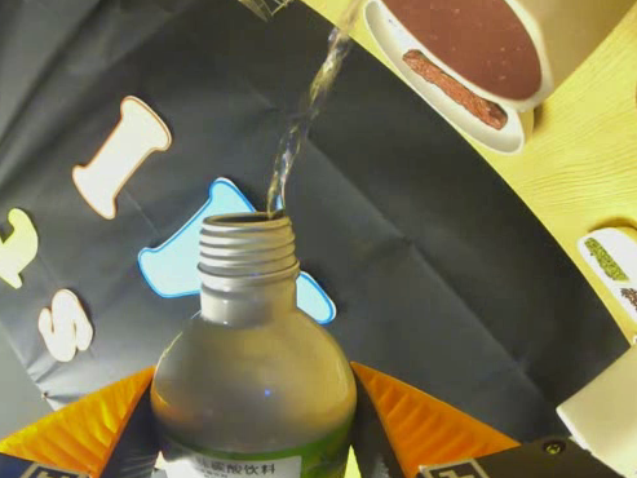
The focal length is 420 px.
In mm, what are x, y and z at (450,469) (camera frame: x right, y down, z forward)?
(31, 58, 77)

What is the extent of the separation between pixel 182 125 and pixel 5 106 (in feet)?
1.981

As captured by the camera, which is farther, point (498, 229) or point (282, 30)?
point (282, 30)

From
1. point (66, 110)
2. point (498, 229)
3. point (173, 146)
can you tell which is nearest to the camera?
point (498, 229)

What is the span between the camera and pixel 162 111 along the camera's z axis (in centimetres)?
79.2

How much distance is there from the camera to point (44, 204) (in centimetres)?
96.0

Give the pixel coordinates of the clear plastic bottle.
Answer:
(255,417)

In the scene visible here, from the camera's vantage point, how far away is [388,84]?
62.9 centimetres

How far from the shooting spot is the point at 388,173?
641 millimetres

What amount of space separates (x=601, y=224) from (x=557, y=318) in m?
0.302

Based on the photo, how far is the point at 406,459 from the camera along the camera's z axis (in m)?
0.089

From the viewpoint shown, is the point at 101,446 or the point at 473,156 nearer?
the point at 101,446

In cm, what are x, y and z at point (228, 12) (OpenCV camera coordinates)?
(-16.8, -52.0, 72.1)

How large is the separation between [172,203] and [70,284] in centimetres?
42.4

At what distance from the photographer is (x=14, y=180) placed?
101.8 centimetres

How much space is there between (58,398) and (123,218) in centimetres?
72.2

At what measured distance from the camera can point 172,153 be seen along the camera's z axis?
0.787m

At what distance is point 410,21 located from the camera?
12.4cm
